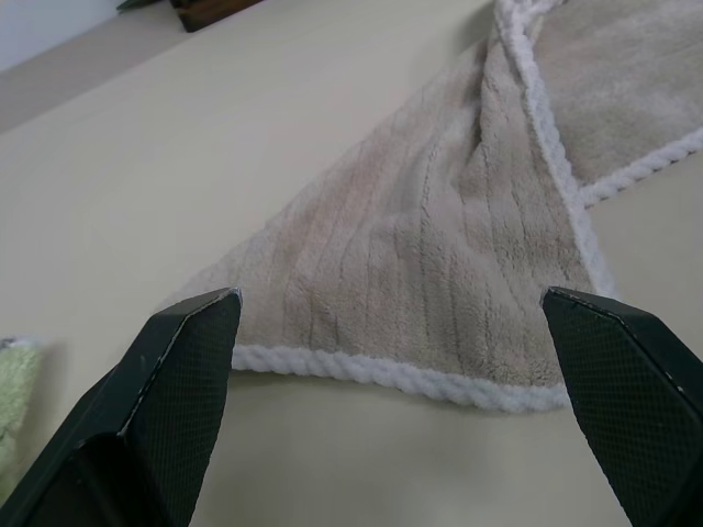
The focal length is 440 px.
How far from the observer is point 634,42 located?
0.806ft

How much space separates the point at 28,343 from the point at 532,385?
7.71 inches

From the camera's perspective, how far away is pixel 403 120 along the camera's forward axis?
248 millimetres

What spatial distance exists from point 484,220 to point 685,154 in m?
0.10

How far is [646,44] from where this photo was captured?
241mm

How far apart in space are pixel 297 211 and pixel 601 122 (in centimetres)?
15.6

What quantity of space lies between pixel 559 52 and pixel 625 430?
0.26m

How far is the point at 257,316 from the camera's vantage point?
17.8 centimetres

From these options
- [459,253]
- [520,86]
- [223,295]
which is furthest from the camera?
[520,86]

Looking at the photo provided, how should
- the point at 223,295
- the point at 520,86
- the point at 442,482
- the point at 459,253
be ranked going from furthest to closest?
the point at 520,86 → the point at 459,253 → the point at 442,482 → the point at 223,295

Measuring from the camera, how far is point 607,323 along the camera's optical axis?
0.08m

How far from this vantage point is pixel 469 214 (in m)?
0.18

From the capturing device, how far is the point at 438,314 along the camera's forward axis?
0.525 feet

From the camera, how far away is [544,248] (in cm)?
17.0

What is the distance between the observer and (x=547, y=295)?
0.10 m

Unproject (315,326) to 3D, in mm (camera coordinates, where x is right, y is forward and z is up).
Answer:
(-14, 168, -23)

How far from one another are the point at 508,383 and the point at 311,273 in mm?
88

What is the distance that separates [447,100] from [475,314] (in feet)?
0.48

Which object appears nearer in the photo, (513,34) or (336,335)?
(336,335)

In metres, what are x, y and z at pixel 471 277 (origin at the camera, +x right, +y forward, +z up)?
(0.046, 0.165, -0.004)

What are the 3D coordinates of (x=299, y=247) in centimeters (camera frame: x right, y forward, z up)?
(-2.4, 20.0, 0.8)

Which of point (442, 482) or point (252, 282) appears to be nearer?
point (442, 482)

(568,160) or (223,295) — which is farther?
(568,160)
